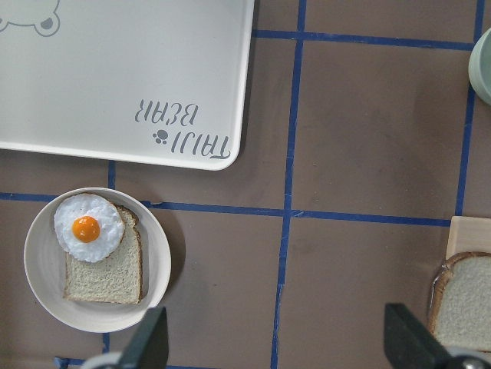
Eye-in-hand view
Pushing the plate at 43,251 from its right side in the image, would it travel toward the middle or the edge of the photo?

the edge

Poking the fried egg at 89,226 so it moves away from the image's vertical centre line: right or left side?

right

